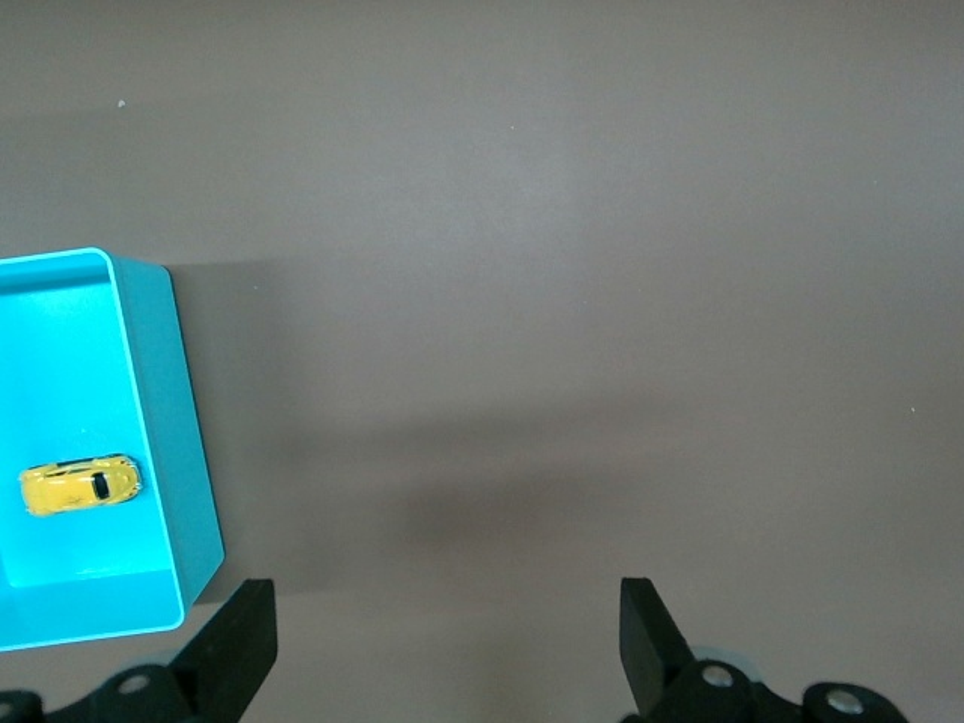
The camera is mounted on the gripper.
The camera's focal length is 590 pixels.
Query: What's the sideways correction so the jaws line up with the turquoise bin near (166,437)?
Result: 26.4 centimeters to the left.
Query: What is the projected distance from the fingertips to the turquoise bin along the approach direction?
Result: 33.0 centimeters.
